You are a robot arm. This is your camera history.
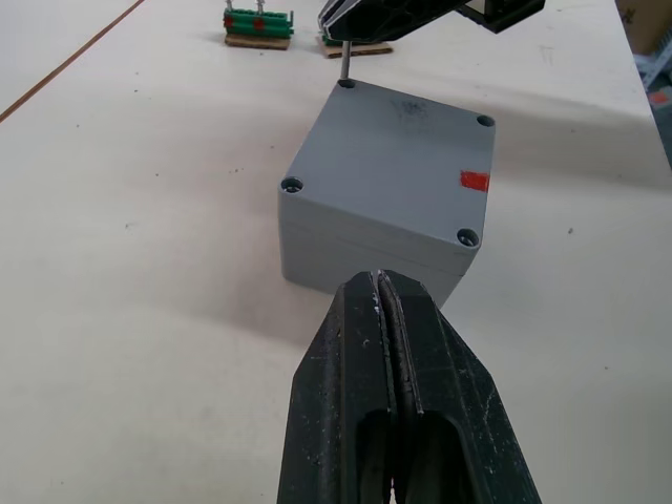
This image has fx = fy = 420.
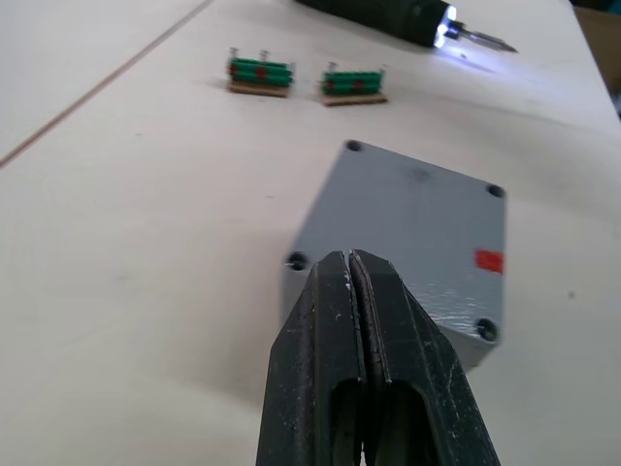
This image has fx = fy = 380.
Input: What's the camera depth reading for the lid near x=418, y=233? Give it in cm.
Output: 13.8
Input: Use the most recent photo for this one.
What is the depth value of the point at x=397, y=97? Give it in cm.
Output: 29.6
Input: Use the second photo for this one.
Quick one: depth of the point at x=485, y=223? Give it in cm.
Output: 14.5
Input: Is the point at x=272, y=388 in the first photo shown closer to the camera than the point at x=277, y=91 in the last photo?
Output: yes
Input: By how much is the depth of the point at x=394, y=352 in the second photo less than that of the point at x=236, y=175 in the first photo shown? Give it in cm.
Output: 15.7
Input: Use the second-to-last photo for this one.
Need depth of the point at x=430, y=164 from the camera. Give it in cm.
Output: 15.2
